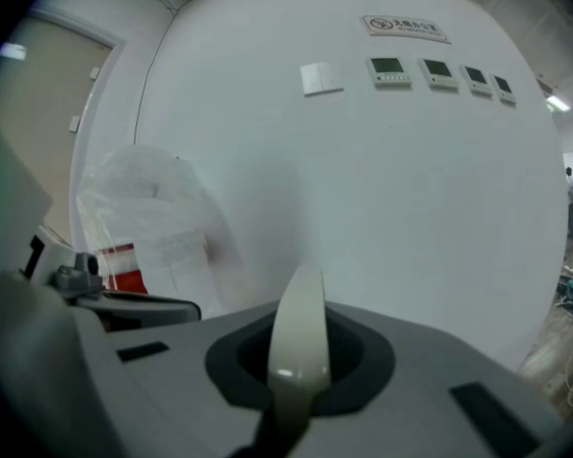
- What's the distance from my viewpoint to the point at <385, 222>? In millimeters, please. Leave out the unit.
= 250
- What's the range from the camera to the point at <391, 211>? In millimeters, please. Leave out the unit.
= 244
- How far is the point at <385, 222> away from the point at <397, 299>? In millimeters, please. Leave out the unit.
= 167
- I'd like the distance from the camera to the point at <328, 211>. In millimeters, please. Leave out the unit.
= 282
- What's the range from the camera to the point at <332, 201>? In millimeters, please. Leave out the unit.
= 277
- I want to know how far the point at <395, 283> is from the camera. In millimeters, please. Leave out the unit.
= 254
- Tell me the distance from the viewpoint to the point at <397, 299>. In millimeters, please. Leave out the unit.
= 255
